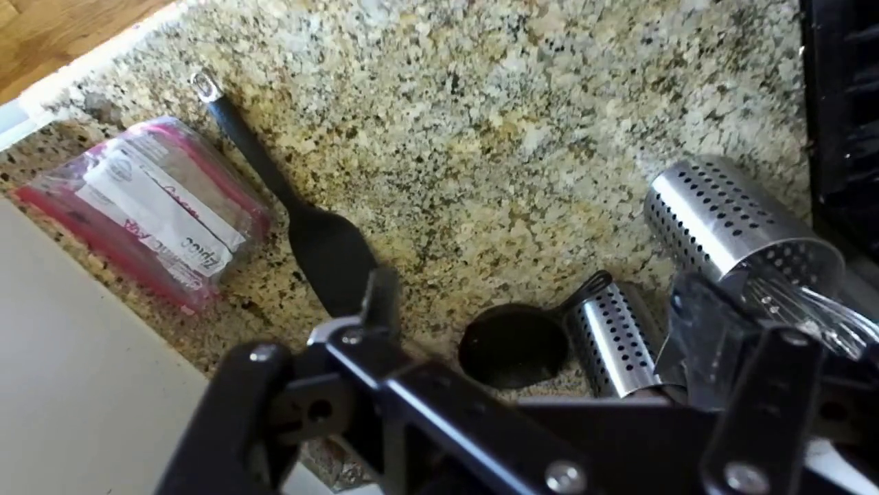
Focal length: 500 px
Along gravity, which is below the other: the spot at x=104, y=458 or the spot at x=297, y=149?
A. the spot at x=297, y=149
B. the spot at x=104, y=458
A
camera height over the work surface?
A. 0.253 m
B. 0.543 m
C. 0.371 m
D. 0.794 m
B
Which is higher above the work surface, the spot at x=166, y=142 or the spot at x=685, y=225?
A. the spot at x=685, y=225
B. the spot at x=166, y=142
A
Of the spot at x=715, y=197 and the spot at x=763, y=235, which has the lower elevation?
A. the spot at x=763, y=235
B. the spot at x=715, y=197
B
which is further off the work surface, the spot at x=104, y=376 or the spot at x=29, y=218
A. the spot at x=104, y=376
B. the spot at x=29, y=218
A
